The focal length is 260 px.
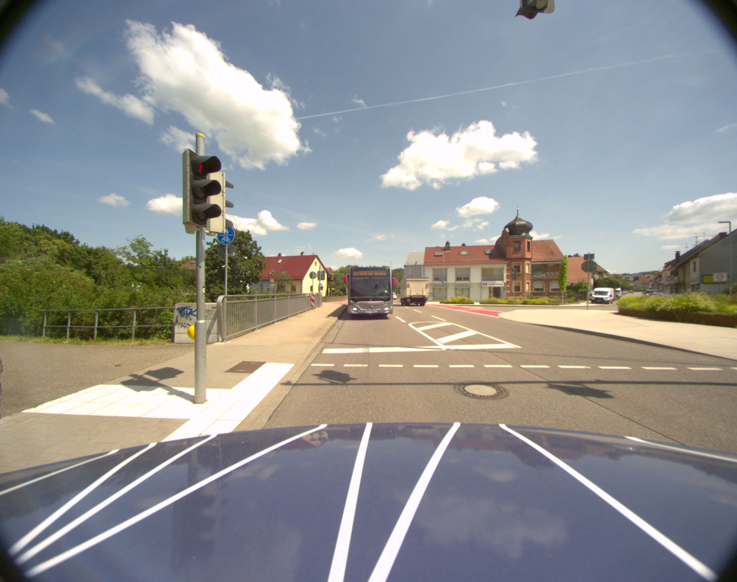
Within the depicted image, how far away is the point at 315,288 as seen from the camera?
51368 mm

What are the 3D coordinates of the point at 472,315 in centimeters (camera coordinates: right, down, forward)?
(670, 141, 1684)

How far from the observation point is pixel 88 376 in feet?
16.0

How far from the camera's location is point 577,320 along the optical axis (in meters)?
12.8

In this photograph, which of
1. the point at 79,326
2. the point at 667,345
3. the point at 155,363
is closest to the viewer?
the point at 155,363

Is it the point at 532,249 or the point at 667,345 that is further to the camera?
the point at 532,249

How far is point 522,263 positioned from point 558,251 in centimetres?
809

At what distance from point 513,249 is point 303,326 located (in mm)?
37224

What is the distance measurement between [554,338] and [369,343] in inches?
246

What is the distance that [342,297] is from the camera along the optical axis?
1879 inches

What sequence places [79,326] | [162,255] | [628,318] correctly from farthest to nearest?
[162,255], [628,318], [79,326]

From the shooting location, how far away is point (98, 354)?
685 cm

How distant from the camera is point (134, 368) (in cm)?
533

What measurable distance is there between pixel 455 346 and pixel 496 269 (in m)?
37.7

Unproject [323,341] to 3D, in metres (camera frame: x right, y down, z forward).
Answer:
(-1.57, 1.61, 8.78)

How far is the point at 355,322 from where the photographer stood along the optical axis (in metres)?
14.5

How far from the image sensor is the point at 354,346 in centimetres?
802

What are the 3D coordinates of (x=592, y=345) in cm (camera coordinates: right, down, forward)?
(646, 150, 751)

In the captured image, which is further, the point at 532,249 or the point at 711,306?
the point at 532,249

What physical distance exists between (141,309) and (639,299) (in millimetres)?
23613

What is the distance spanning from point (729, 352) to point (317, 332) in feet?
37.3

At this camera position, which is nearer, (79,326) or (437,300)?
(79,326)

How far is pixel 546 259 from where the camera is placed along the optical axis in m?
40.1
